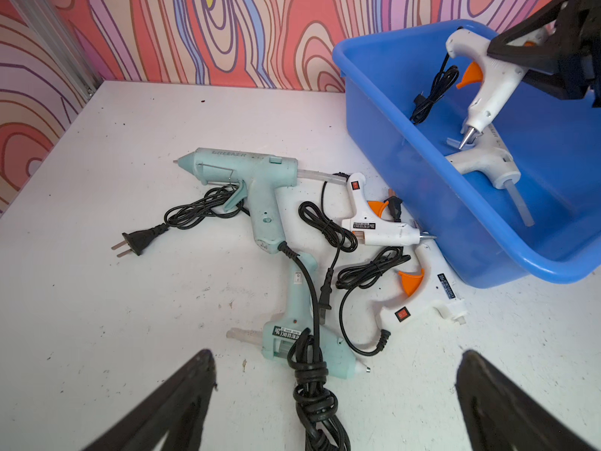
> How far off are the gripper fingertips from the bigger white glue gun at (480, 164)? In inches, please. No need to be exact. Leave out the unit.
16
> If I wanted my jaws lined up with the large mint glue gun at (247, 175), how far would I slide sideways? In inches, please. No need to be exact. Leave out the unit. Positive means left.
5
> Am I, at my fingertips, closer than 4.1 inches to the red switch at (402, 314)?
No.
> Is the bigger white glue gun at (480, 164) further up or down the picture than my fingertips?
Up.
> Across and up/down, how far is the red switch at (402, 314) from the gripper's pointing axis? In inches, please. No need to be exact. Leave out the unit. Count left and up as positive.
(-3, -5)
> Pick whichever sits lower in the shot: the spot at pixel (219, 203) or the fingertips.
The fingertips.
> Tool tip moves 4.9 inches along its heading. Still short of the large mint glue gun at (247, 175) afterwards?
Yes.
